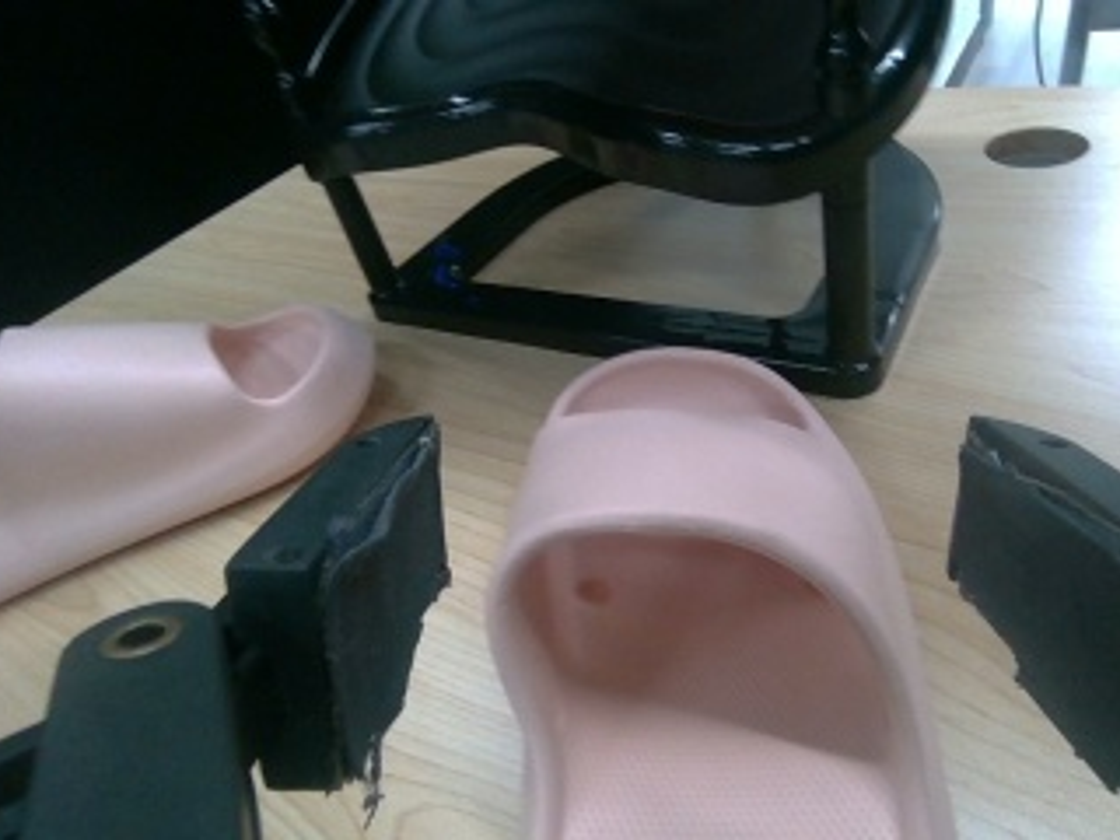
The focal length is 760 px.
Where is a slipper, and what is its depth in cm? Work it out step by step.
Position in the image: (145, 418)
Endpoints: (58, 327), (148, 532)
Span in the image = sqrt((148 - 58)^2 + (532 - 327)^2) = 224 px
Actual span ≈ 8.5 cm
Distance = focal length * actual span / span in the image = 760 * 8.5 / 224 = 28.8 cm
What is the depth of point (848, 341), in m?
0.28
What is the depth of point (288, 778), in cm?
7.1
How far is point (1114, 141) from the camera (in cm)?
38.9
